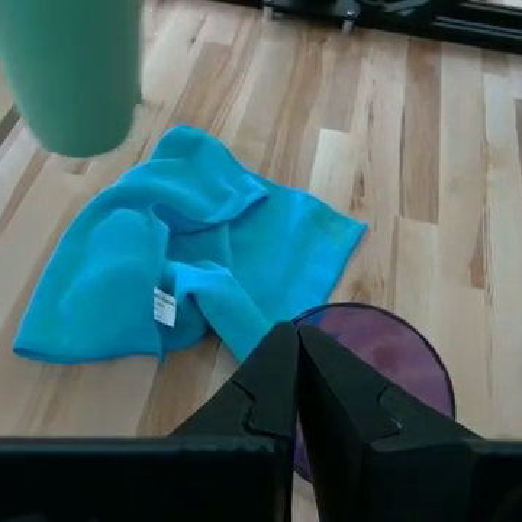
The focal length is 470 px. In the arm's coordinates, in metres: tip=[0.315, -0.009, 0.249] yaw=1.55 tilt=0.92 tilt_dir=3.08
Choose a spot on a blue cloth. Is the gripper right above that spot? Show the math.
Blue cloth: pixel (200, 231)
Where the gripper would land: (258, 493)
Offset right in the image ≈ -0.052 m
Offset up in the image ≈ 0.207 m
Image right, in the arm's axes = (cos(yaw), sin(yaw)) = (cos(1.55), sin(1.55)) = (0.021, 1.000)
Image up, in the arm's axes = (-sin(yaw), cos(yaw)) = (-1.000, 0.021)
Move = offset right × image right + offset up × image up = -0.052 × (0.021, 1.000) + 0.207 × (-1.000, 0.021) = (-0.208, -0.048) m
Target = tip + move = (0.315, -0.009) + (-0.208, -0.048) = (0.107, -0.057) m
Length of the move = √((-0.208)² + (-0.048)²) = 0.213 m
Lined up (within 0.02 m)? 0.213 ≥ 0.02, so no
